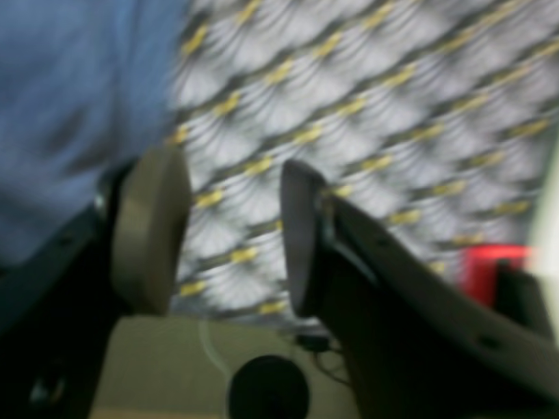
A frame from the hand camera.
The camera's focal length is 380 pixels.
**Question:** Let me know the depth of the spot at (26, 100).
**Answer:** Approx. 0.139 meters.

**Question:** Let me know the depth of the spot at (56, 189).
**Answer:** Approx. 0.143 meters.

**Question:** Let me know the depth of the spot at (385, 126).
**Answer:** Approx. 0.184 meters.

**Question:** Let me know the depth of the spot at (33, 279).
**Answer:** Approx. 0.063 meters.

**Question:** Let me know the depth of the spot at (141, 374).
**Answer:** Approx. 0.864 meters.

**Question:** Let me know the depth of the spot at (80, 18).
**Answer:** Approx. 0.142 meters.

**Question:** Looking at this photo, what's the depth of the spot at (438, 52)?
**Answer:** Approx. 0.189 meters.

